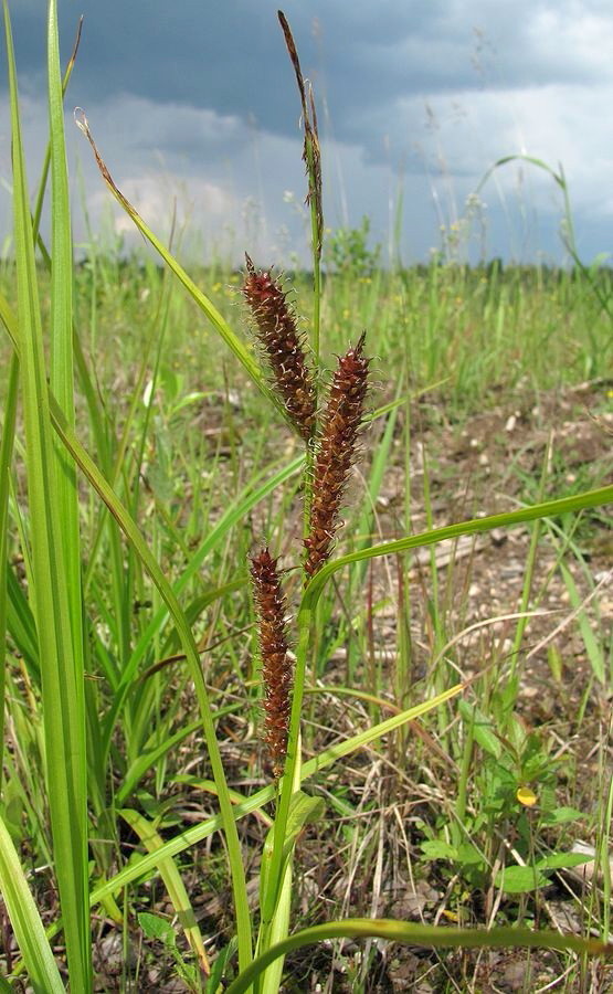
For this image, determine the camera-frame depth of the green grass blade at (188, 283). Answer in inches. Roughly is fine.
Approximately 8 in.

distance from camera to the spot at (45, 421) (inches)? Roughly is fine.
Approximately 8 in.

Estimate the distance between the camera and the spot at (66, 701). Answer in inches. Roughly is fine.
Looks like 9 in.

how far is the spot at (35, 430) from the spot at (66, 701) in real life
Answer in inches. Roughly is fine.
Estimated: 2 in.

